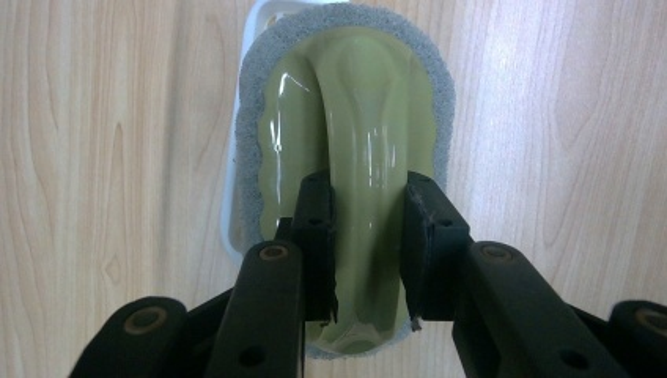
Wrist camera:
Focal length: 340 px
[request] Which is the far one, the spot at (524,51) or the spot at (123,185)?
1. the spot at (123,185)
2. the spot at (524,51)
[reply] 1
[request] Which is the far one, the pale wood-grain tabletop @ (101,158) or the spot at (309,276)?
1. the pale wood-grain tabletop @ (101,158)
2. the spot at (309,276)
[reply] 1
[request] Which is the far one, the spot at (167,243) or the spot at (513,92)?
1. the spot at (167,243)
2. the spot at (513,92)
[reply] 1
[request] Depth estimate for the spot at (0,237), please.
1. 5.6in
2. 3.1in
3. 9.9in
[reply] 3
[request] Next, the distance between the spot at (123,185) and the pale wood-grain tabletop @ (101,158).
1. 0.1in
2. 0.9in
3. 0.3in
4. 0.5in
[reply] 2
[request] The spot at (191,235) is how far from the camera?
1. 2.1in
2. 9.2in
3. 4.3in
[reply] 2
